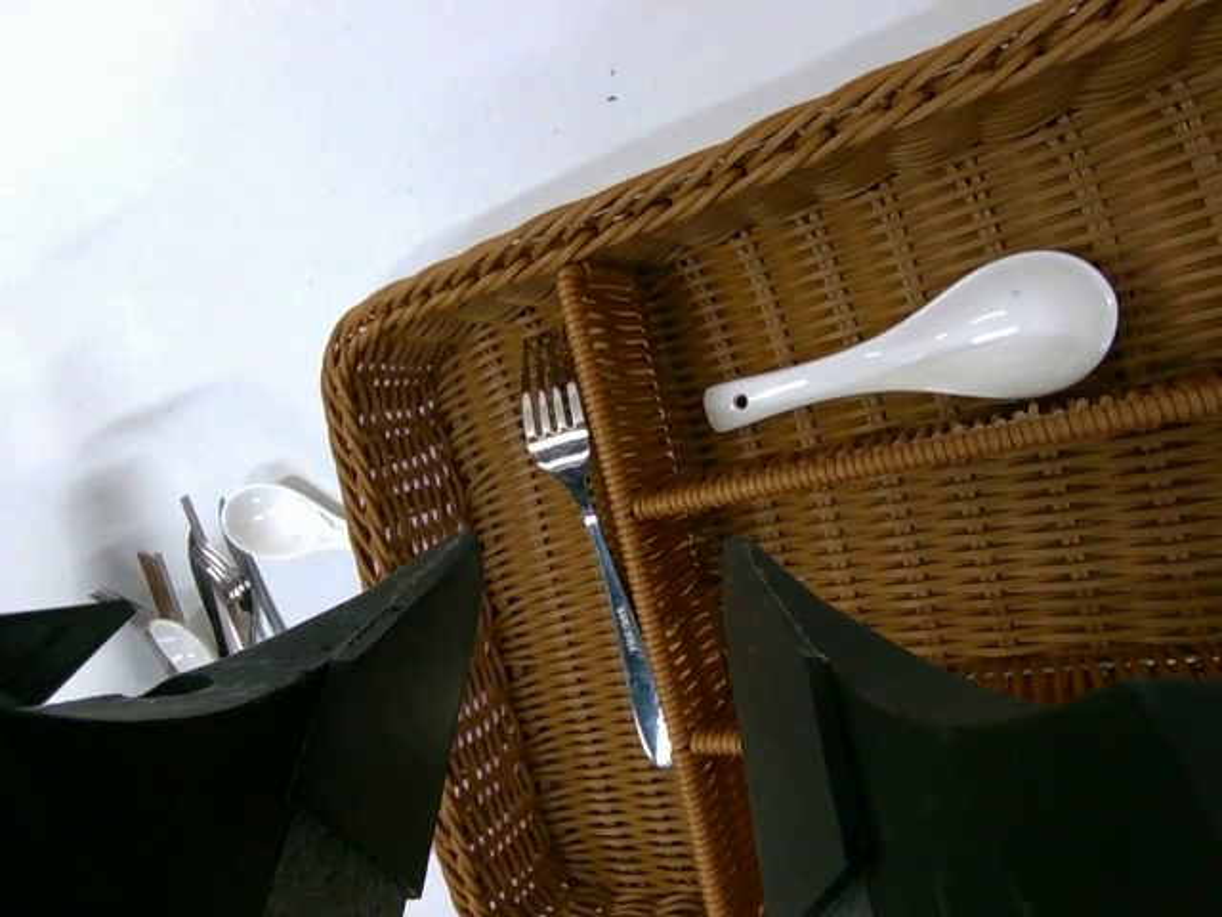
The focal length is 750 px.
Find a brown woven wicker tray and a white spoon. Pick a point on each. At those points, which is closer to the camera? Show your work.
Brown woven wicker tray: pixel (1033, 545), depth ≈ 24.8 cm
White spoon: pixel (270, 520), depth ≈ 40.7 cm
Comparison: 24.8 < 40.7
Closer: brown woven wicker tray
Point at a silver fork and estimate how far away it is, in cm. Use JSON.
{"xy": [554, 419], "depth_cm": 30.1}
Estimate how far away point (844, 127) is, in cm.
20.9
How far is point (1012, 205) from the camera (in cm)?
23.7
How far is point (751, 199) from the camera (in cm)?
23.8
